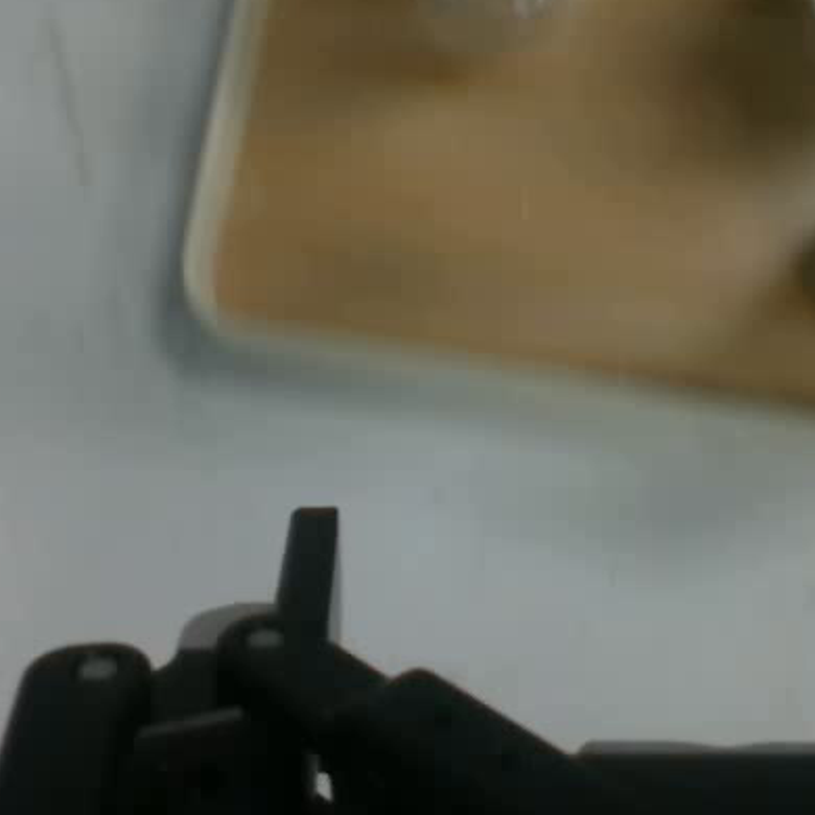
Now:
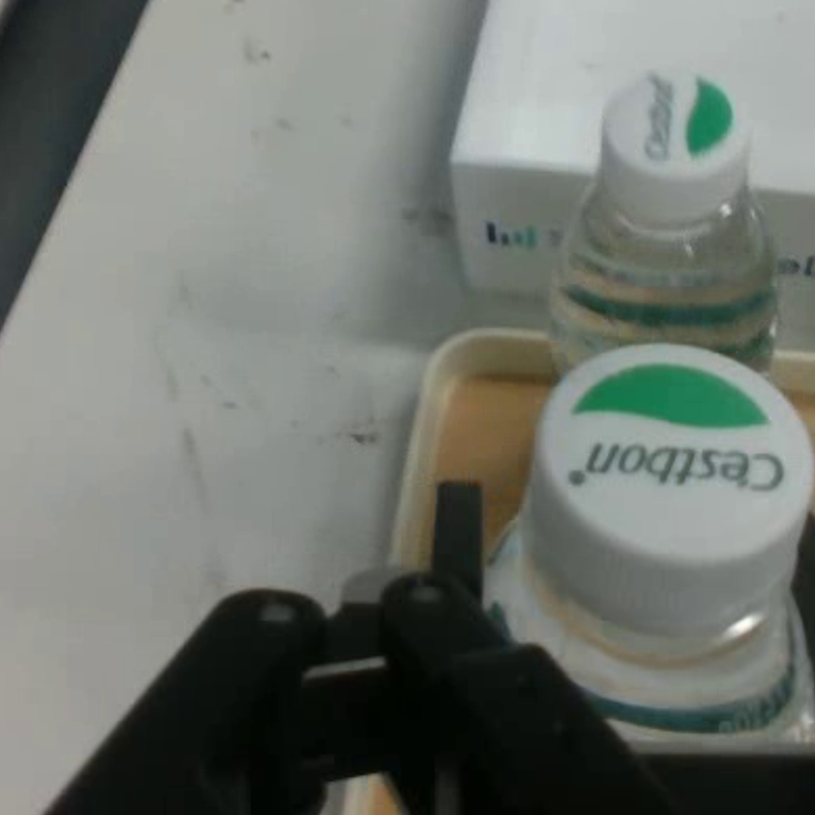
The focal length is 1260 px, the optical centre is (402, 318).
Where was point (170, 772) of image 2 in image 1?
on the gripper
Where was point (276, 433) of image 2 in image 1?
out of view
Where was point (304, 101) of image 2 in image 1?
out of view
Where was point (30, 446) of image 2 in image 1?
out of view
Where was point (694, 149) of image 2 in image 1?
out of view
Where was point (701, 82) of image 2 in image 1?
out of view
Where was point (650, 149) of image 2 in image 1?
out of view
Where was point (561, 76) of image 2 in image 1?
out of view
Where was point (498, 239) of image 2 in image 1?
out of view
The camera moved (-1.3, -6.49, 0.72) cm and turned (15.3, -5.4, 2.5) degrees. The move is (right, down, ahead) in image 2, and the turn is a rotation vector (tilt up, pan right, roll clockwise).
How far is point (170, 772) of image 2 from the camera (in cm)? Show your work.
Same point in image 1: it moves with the camera, so can't triangulate
Depth ≈ 10.5 cm
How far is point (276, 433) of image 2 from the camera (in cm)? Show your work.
Same point in image 1: out of view, so can't triangulate
Depth ≈ 45.0 cm
